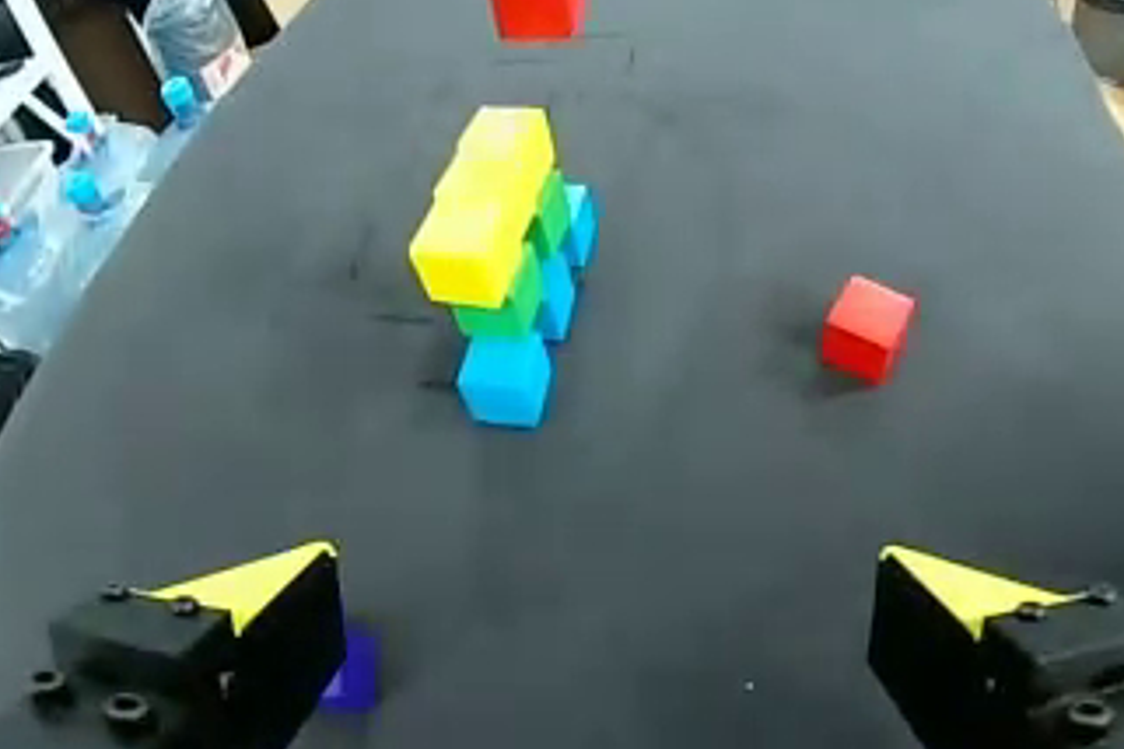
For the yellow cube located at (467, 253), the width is 0.04 metres.
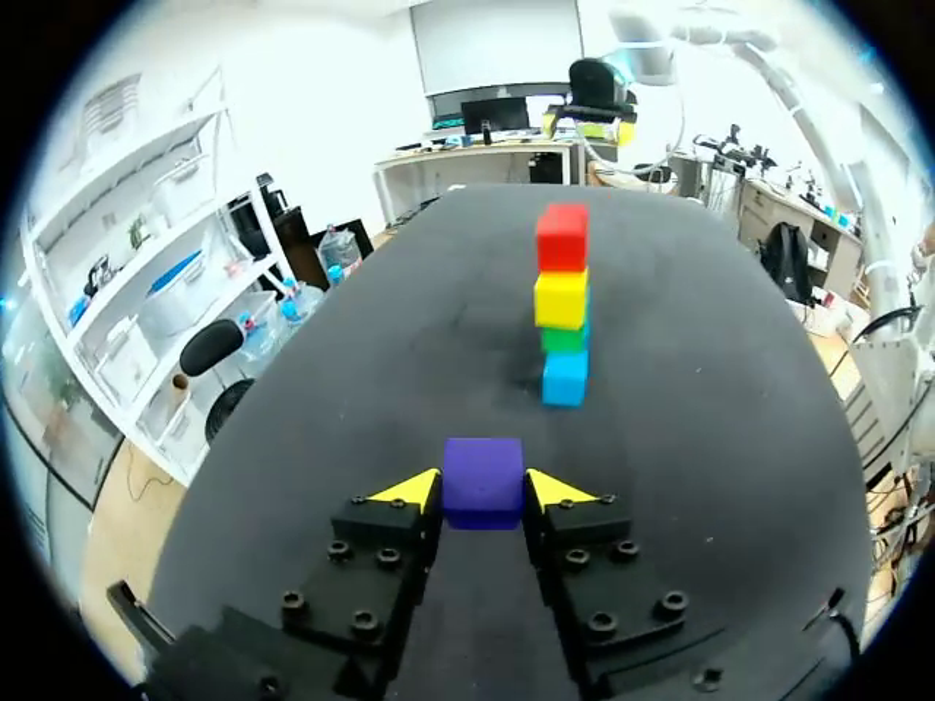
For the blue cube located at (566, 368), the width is 0.03 metres.
